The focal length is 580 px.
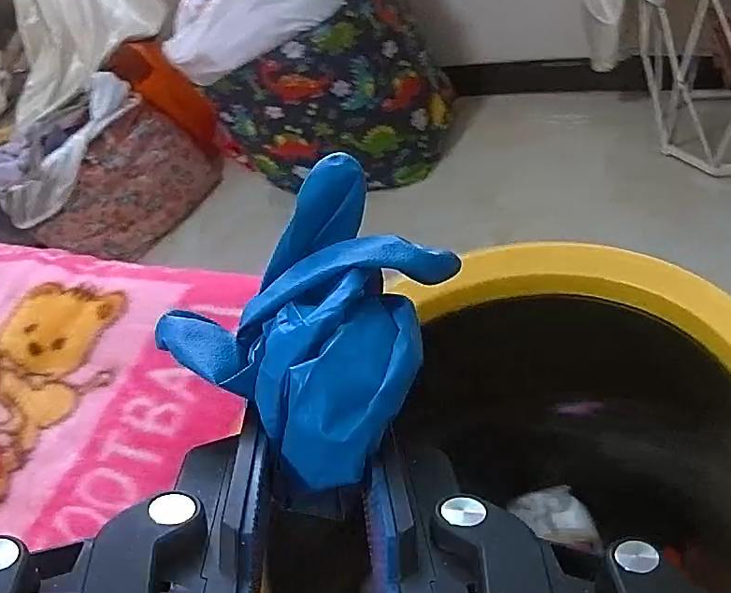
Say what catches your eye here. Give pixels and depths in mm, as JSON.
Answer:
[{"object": "crumpled blue rubber glove", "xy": [324, 337], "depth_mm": 105}]

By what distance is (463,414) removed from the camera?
0.347 metres

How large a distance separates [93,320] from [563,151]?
3.564 ft

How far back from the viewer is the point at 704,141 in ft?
3.123

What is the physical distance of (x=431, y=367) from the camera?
326 mm

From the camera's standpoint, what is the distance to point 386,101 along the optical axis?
3.815 feet

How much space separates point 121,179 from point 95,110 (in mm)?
215

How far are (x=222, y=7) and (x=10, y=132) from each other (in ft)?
3.106

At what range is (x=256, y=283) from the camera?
414 millimetres

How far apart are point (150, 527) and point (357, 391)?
0.042 meters

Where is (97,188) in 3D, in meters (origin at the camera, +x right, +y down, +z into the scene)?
(-0.681, -0.272, 1.333)

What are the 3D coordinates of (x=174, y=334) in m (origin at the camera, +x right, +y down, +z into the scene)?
(-0.042, 0.009, 0.122)

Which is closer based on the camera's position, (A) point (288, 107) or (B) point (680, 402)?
(B) point (680, 402)

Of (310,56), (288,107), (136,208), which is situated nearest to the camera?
(310,56)

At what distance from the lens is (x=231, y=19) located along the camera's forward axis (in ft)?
3.293

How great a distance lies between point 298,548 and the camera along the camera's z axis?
27.2 centimetres

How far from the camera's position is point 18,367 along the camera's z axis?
16.56 inches

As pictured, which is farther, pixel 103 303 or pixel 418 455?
pixel 103 303
